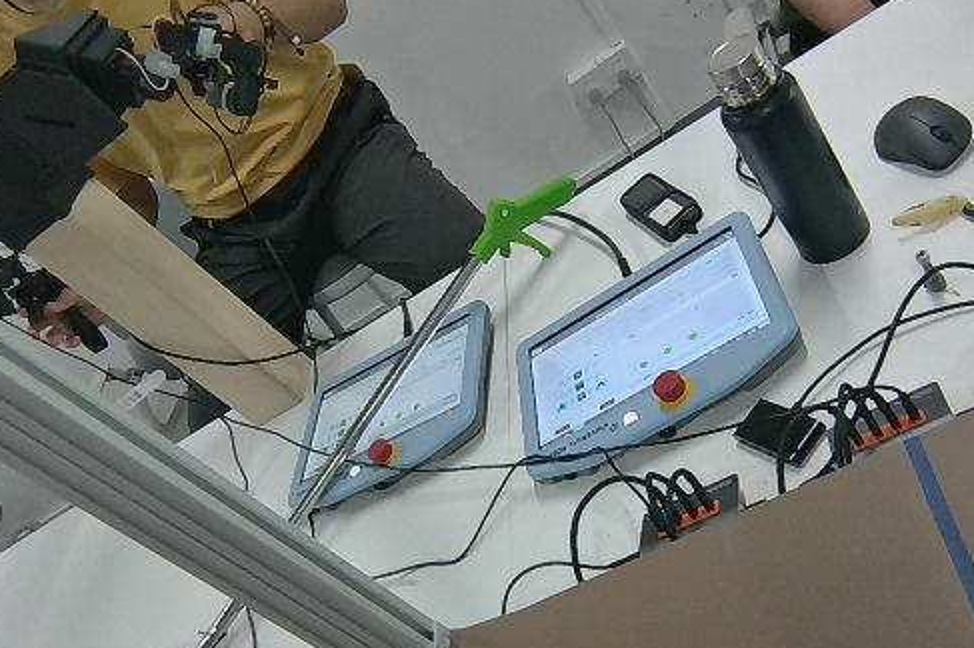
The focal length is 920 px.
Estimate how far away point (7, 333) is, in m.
0.496
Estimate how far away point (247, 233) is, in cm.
159.5
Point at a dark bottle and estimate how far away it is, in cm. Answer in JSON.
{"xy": [773, 127], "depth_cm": 78.3}
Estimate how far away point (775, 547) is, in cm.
60.5
